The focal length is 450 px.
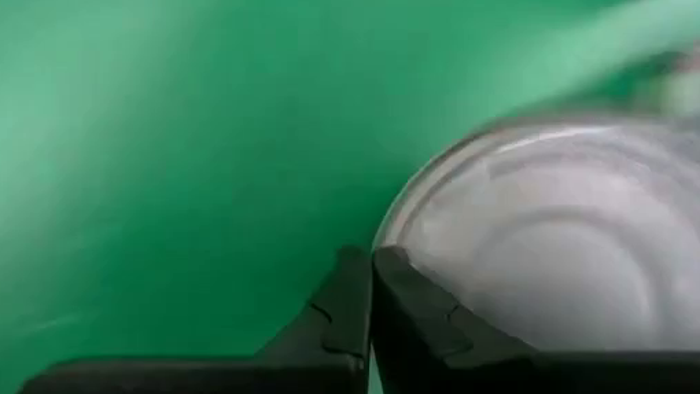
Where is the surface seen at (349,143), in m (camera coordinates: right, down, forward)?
(0.000, -0.014, 0.117)

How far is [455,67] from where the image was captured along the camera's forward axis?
13.0cm

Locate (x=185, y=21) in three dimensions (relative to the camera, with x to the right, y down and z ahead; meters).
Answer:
(-0.037, -0.039, 0.097)

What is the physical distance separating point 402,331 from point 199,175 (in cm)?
5.8

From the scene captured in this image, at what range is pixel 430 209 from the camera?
126mm

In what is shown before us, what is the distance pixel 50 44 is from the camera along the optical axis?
8.4cm

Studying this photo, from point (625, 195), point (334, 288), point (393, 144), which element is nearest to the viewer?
point (334, 288)

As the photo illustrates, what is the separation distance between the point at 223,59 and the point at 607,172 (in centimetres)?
12.0

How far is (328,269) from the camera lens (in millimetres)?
114

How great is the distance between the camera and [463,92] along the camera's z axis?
0.432ft

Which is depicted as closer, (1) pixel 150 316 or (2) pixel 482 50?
(1) pixel 150 316

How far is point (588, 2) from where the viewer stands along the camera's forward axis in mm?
152

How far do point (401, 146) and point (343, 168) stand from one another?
18 millimetres

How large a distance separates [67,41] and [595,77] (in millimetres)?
156

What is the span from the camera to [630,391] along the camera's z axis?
37mm

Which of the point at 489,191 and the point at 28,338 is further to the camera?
the point at 489,191

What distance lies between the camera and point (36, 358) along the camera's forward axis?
0.284ft

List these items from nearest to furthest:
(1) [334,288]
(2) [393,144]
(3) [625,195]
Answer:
1. (1) [334,288]
2. (2) [393,144]
3. (3) [625,195]

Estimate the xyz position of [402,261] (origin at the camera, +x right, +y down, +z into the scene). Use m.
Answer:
(0.011, 0.014, 0.096)

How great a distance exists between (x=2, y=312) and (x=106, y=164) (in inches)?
1.39

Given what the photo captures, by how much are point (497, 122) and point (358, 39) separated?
49 mm

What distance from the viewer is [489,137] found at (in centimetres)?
13.0

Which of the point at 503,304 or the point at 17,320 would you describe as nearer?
the point at 17,320
